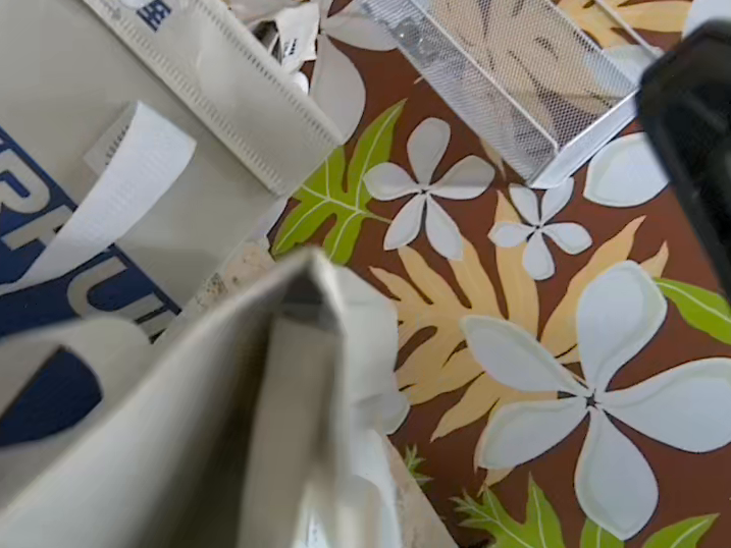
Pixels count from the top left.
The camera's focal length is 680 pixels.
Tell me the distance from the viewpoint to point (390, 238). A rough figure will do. approx. 33 inches
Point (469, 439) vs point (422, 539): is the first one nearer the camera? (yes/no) no
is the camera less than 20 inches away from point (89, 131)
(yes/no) yes
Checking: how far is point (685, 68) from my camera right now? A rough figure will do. approx. 5 inches
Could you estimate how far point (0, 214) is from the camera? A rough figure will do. approx. 10 inches
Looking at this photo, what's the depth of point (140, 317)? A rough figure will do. approx. 10 inches
